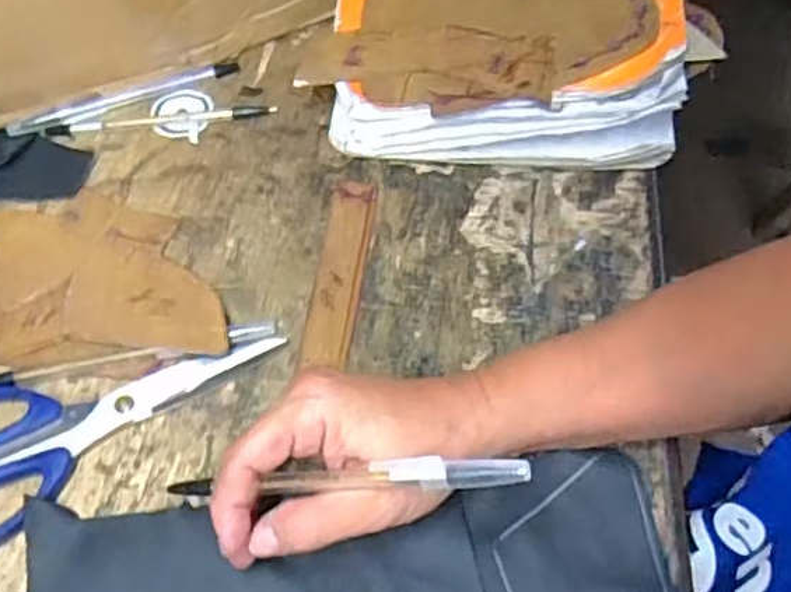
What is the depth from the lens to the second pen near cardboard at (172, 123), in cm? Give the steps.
Edges: (44, 129), (270, 115)
Physical span across the view ≈ 14.1 cm
Span in pixels = √((270 − 44)² + (129 − 115)²) = 226 px
Focal length ≈ 790 px
Distance from the camera = focal length × physical span / span in pixels = 790 × 14.1 / 226 = 49.3 cm
